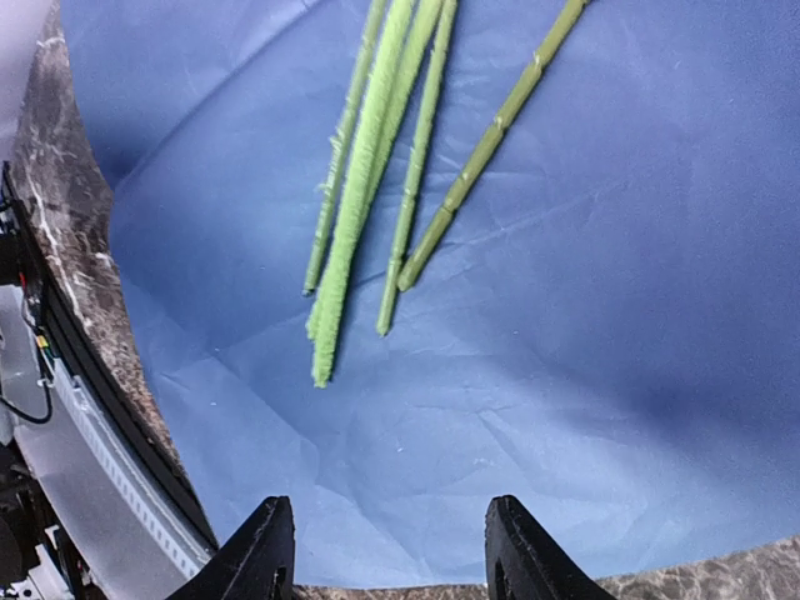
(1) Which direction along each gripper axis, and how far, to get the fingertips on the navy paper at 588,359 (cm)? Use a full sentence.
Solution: Using the gripper's own axes, the move from the fingertips to the navy paper at 588,359 is 6.5 cm to the right, 1.4 cm up and 4.7 cm forward.
